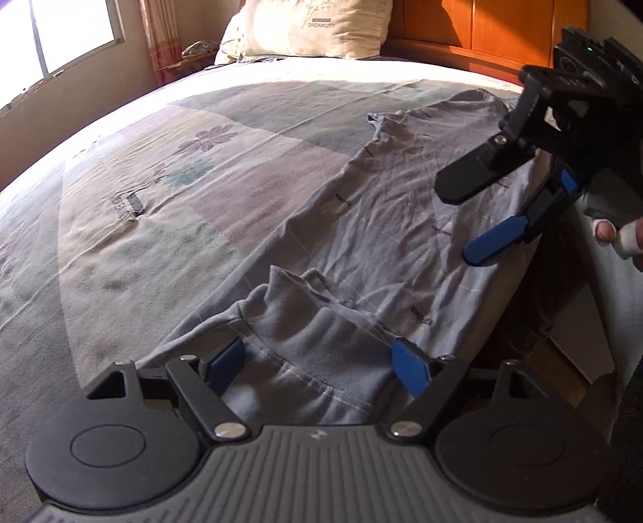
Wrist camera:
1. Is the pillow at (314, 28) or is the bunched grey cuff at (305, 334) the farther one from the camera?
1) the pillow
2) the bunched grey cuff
1
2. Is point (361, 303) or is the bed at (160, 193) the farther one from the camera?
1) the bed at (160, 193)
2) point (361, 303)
1
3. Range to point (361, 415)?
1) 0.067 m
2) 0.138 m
2
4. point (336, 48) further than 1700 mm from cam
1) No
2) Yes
1
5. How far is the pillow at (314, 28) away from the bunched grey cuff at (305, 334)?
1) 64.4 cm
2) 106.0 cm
2
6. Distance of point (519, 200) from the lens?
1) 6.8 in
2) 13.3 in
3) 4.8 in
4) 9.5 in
4
